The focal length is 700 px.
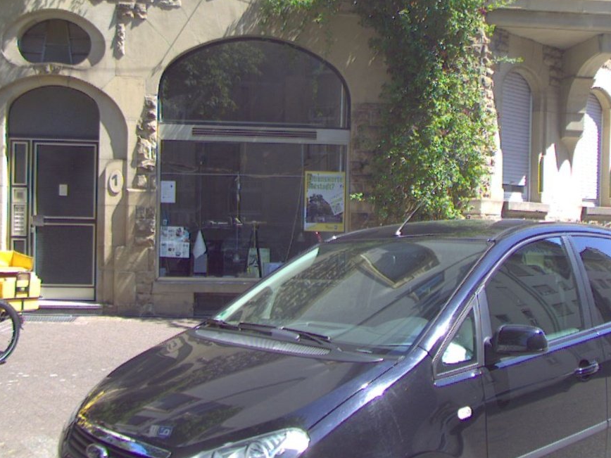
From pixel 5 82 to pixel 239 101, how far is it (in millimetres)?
6117

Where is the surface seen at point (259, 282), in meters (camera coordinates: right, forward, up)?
(-0.27, 4.03, -0.30)

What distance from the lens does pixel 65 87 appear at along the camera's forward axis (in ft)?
32.1

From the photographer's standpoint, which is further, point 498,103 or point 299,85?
point 299,85

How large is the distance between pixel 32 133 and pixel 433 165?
561cm

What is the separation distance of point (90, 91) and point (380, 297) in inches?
251

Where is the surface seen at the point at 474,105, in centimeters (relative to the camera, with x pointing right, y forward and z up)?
(243, 1037, 172)

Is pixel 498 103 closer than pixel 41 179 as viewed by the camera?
No

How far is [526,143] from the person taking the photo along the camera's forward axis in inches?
459

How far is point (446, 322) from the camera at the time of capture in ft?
17.5

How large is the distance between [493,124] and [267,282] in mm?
6829

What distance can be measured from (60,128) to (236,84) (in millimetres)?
5699

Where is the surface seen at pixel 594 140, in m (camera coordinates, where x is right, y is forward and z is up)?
(5.05, 12.68, 1.50)

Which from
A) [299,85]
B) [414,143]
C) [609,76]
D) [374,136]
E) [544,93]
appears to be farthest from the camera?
[299,85]

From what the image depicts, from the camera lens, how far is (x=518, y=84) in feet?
37.6

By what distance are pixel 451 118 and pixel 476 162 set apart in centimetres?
68

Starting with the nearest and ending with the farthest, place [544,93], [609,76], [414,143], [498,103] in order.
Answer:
[414,143]
[498,103]
[544,93]
[609,76]

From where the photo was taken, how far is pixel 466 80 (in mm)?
10241

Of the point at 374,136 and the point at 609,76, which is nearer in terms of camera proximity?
the point at 374,136

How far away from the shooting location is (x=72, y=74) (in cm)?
955

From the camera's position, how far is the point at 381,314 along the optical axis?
4.87 meters

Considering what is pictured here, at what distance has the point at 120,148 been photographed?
31.7 ft

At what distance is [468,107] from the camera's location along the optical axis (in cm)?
976
